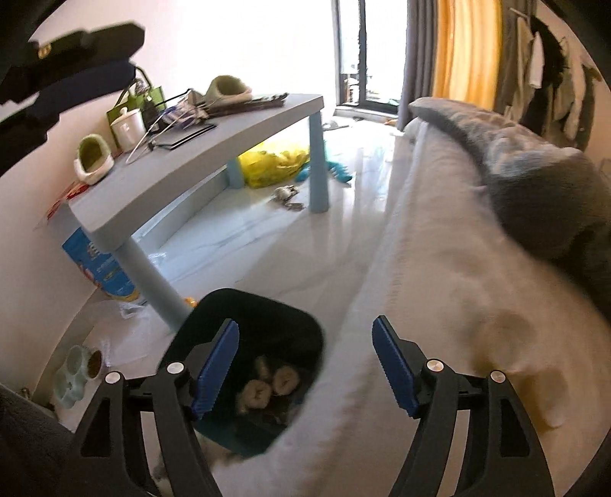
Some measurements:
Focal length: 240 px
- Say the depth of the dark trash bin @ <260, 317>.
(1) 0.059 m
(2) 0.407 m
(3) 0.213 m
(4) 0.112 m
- 2
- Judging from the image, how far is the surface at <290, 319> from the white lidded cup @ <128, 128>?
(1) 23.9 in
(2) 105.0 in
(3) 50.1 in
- 1
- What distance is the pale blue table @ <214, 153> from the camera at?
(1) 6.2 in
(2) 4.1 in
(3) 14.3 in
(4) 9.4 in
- 3
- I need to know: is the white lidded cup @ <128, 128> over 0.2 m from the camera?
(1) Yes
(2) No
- 1
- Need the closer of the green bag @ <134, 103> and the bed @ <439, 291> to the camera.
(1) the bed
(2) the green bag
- 1
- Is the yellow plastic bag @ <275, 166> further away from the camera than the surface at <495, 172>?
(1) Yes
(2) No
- 1
